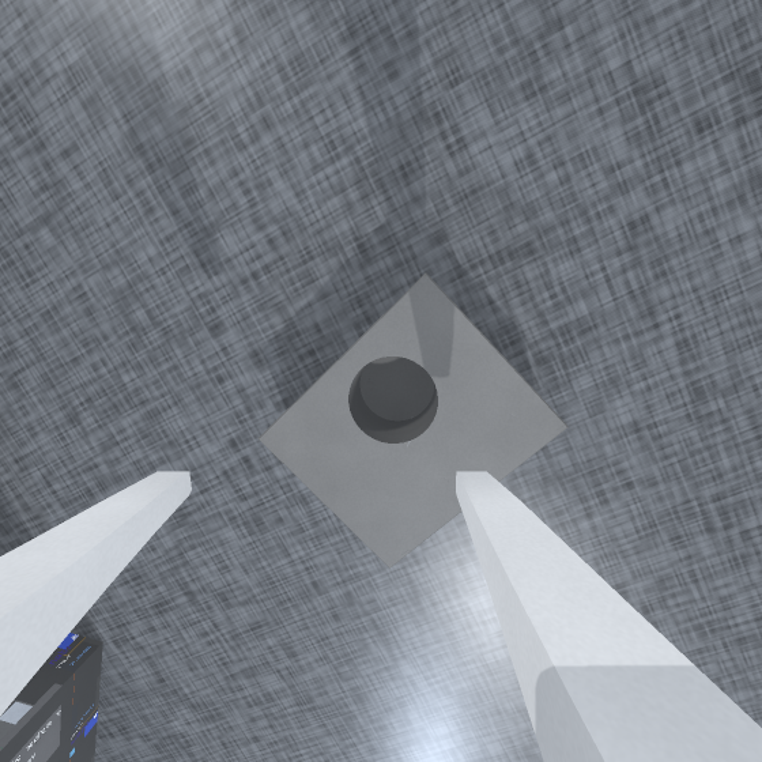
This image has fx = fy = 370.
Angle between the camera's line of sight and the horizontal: 78 degrees
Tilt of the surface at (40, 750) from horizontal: 90 degrees
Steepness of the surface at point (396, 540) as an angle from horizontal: 0 degrees
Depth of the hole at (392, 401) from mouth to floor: 26 mm
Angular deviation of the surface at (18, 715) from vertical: 0 degrees
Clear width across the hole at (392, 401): 30 mm
